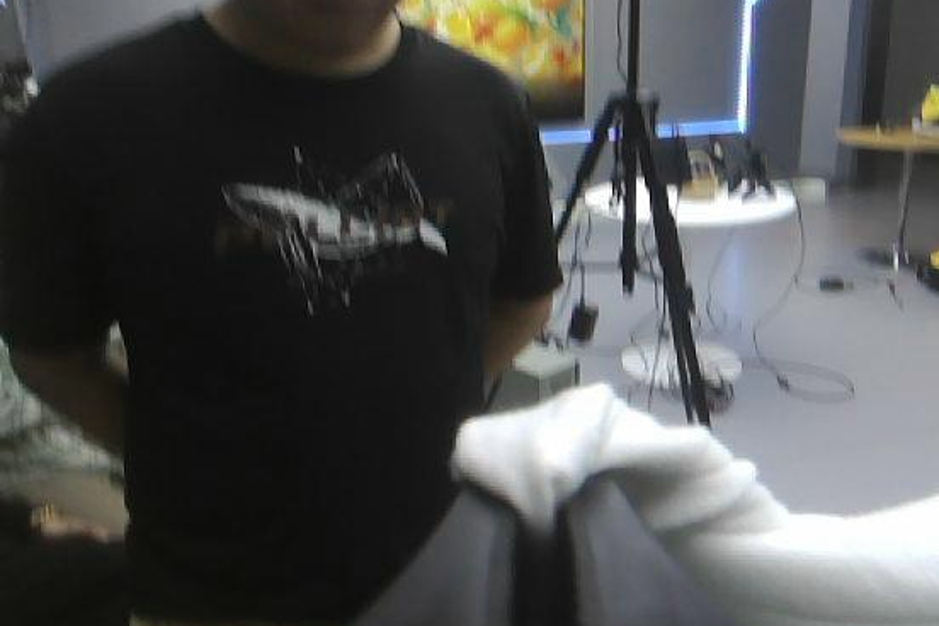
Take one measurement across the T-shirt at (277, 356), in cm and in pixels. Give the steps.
Physical span ≈ 43.2 cm
Endpoints: (272, 620), (284, 72)
Span in pixels = sqrt((284 - 272)^2 + (620 - 72)^2) = 548 px
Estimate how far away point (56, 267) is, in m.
0.587
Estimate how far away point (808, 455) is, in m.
2.373
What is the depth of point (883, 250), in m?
4.232
